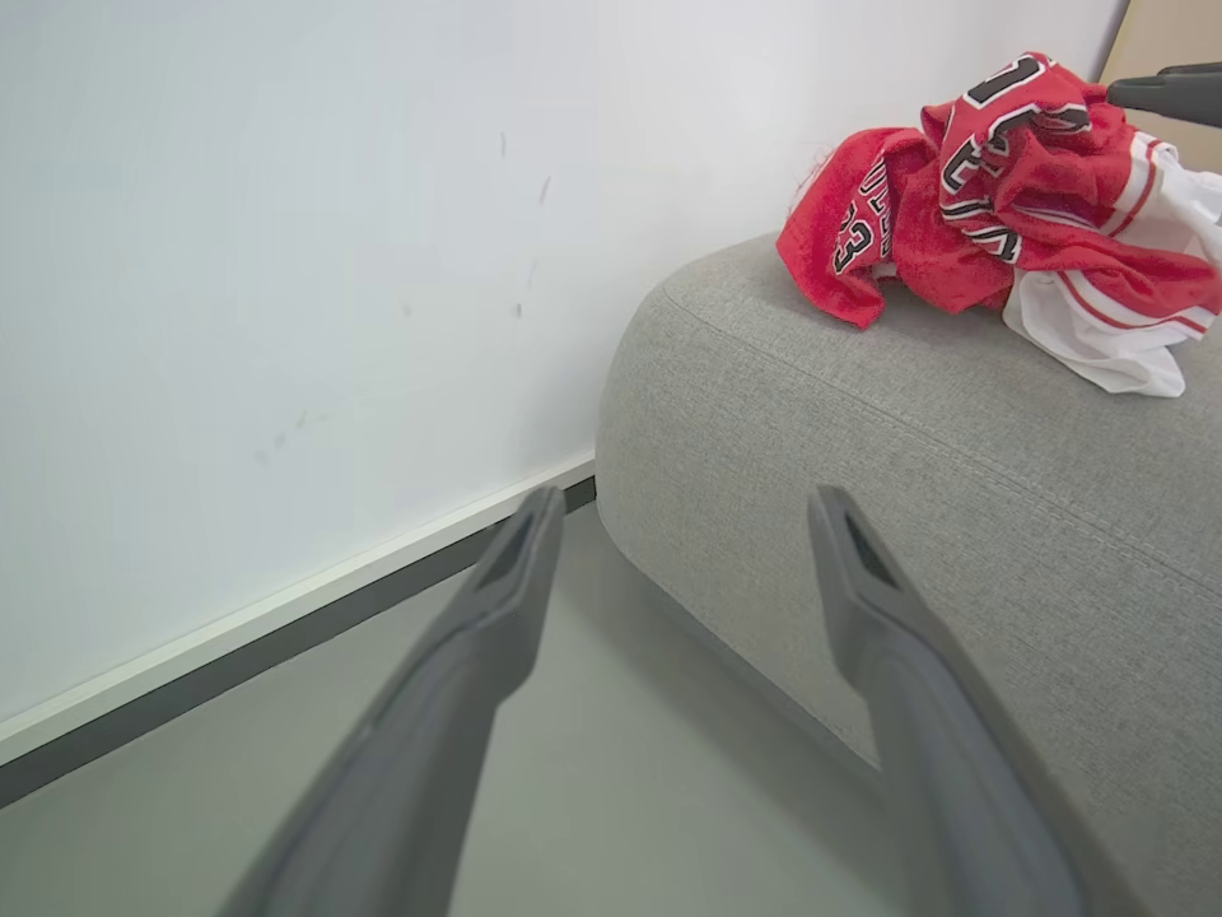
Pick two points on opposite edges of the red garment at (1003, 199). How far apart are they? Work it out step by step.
Real size: about 12.5 cm
Opposite edges: (1000, 307), (1007, 67)
Apparent size = sqrt((1007 - 1000)^2 + (307 - 67)^2) = 240 px
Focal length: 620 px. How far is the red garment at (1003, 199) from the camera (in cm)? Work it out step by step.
Distance = focal length * real size / apparent size = 620 * 12.5 / 240 = 32.3 cm
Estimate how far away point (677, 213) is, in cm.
60.4
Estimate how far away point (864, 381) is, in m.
0.354
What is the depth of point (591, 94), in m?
0.474
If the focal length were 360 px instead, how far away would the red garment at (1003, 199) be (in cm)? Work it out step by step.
Distance = focal length * real size / apparent size = 360 * 12.5 / 240 = 18.8 cm
